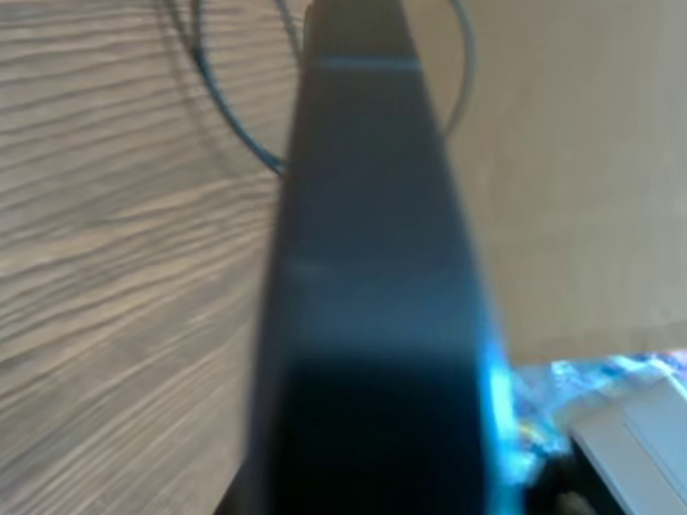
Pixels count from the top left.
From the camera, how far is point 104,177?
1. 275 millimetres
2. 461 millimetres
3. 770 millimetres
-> 1
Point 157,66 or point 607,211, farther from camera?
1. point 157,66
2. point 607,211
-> 2
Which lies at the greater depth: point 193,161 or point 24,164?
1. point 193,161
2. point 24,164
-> 1
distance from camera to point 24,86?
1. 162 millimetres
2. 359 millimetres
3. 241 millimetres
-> 3
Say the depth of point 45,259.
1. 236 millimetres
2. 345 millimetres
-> 1
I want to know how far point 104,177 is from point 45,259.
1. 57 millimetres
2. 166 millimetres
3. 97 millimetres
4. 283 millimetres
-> 1
